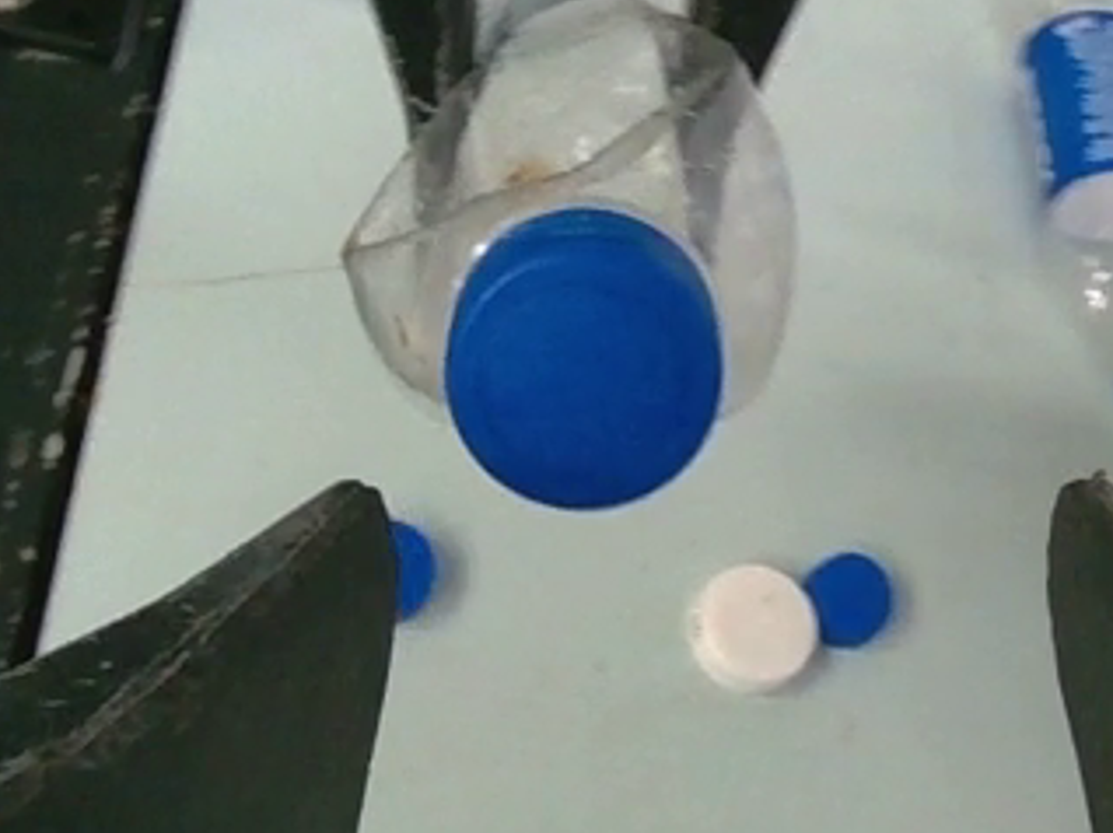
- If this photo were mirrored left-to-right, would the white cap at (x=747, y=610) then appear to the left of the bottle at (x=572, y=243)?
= yes
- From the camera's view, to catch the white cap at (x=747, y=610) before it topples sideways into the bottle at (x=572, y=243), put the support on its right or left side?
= left
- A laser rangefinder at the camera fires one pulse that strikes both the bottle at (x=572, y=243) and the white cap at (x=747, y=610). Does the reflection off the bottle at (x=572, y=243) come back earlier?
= yes
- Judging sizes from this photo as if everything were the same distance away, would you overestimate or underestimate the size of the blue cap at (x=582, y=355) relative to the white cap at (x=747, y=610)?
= overestimate
